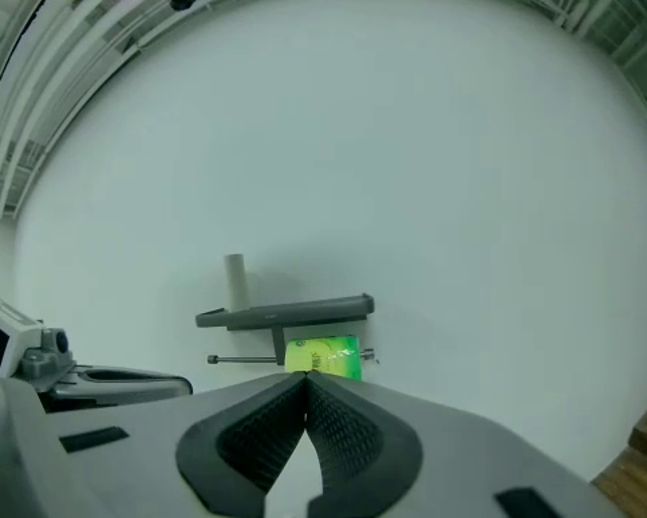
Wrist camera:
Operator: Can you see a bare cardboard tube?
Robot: Yes.
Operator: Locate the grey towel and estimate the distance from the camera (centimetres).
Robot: I don't see a grey towel.
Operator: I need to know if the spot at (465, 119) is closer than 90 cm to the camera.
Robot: Yes.
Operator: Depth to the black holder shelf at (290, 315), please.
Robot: Around 27.6 cm.
